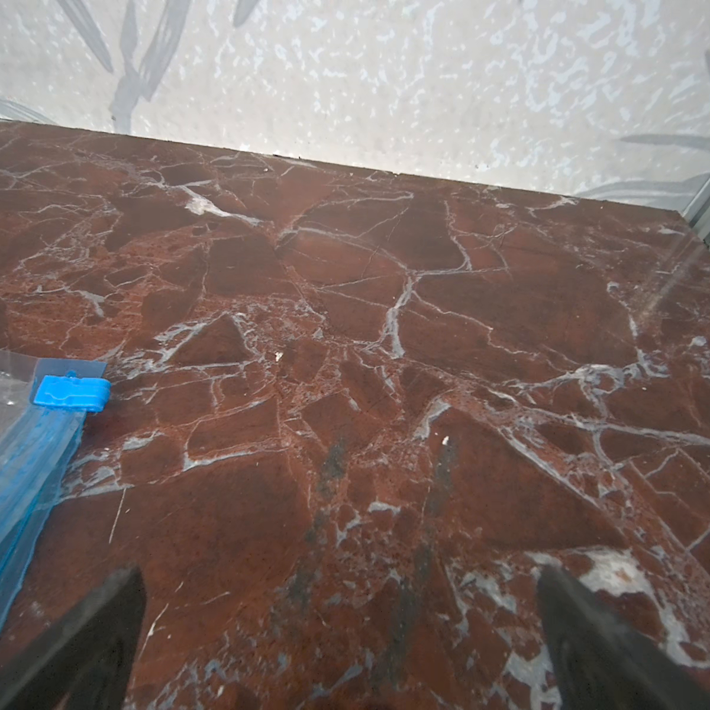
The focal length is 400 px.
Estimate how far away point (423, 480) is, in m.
0.193
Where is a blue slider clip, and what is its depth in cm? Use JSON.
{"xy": [70, 393], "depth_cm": 18.8}
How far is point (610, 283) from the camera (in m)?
0.304
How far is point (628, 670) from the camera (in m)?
0.066
